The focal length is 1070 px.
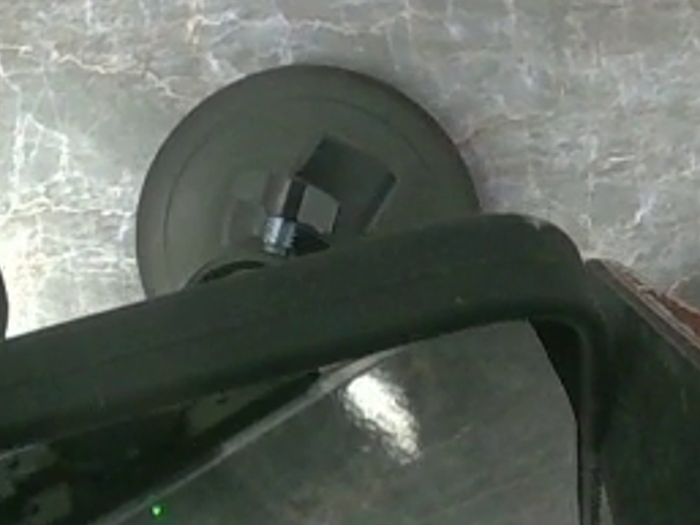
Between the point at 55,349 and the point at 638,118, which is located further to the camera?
the point at 638,118

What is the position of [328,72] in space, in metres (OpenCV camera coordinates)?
(-0.007, -0.062, 0.344)

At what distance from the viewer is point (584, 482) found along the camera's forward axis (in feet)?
0.526

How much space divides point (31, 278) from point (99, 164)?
0.045m

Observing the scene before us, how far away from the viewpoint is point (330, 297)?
0.388 ft

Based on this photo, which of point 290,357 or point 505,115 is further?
point 505,115

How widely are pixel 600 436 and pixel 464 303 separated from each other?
37 mm

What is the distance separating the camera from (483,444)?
14.4 cm

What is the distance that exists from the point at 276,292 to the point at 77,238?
257 mm

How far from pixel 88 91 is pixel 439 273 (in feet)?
0.880

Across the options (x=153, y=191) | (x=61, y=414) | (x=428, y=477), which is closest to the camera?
(x=61, y=414)

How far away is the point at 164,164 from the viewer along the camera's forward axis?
347 mm

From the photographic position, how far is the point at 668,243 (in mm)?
354

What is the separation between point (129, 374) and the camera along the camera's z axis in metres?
0.116

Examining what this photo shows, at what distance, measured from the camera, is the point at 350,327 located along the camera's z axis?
4.61 inches

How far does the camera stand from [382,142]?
34.1 centimetres

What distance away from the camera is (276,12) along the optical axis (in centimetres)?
35.8

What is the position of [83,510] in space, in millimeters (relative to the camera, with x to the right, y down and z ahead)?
(-33, 30, 134)

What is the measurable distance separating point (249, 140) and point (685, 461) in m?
0.247

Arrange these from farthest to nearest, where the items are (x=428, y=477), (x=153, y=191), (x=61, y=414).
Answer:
1. (x=153, y=191)
2. (x=428, y=477)
3. (x=61, y=414)

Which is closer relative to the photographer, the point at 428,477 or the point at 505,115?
the point at 428,477

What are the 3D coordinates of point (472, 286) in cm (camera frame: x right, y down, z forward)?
(1.3, 0.2, 11.9)
